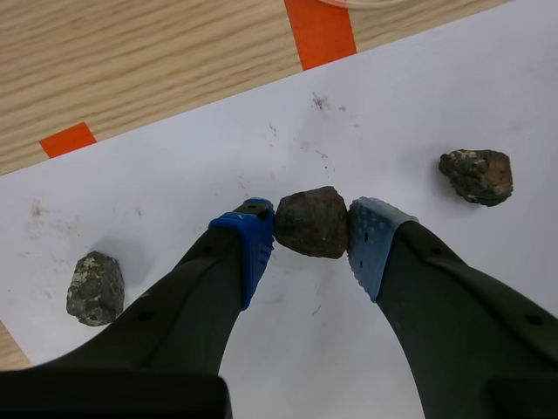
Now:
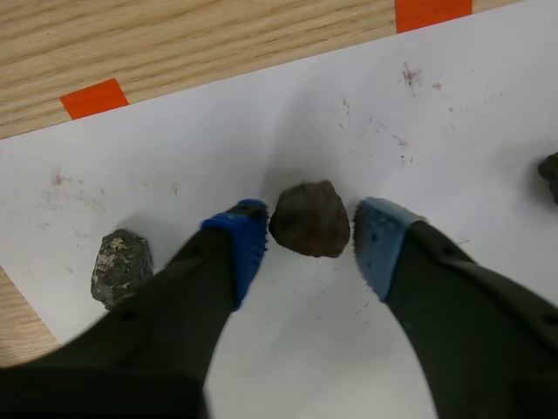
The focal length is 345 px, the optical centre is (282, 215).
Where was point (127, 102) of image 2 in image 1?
[95, 140]
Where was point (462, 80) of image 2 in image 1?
[361, 102]
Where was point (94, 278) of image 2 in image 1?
[69, 294]
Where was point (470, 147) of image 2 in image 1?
[379, 154]
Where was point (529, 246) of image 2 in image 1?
[448, 236]
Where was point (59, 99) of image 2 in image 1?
[38, 142]
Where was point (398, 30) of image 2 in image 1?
[303, 69]
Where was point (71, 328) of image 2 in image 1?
[49, 355]
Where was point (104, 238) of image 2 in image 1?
[78, 261]
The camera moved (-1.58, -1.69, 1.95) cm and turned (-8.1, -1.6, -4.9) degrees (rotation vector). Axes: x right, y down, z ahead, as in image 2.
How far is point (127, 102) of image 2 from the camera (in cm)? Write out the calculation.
In image 1: (95, 140)
Lens distortion: small
Without the rotation = (95, 140) rotated by (8.1, 1.6, 4.9) degrees = (109, 72)
Parallax in y = 72 - 102 = -30 px
Pixels from centre = 72 - 215 = -143 px
Depth = (focal length * move down - pixels from centre * move ahead) / parallax = (345 * (-1.69) - (-143) * 1.95) / (-30) = (-583.05 - (-278.85)) / (-30) = -304.2 / (-30) = 10.1 cm
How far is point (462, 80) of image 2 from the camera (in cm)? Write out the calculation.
In image 1: (361, 102)
Lens distortion: small
Without the rotation = (361, 102) rotated by (8.1, 1.6, 4.9) degrees = (388, 52)
Parallax in x = 388 - 462 = -74 px
Pixels from centre = 388 - 282 = 106 px
Depth = (focal length * move right - pixels from centre * move ahead) / parallax = (345 * (-1.58) - 106 * 1.95) / (-74) = (-545.1 - 206.7) / (-74) = -751.8 / (-74) = 10.2 cm
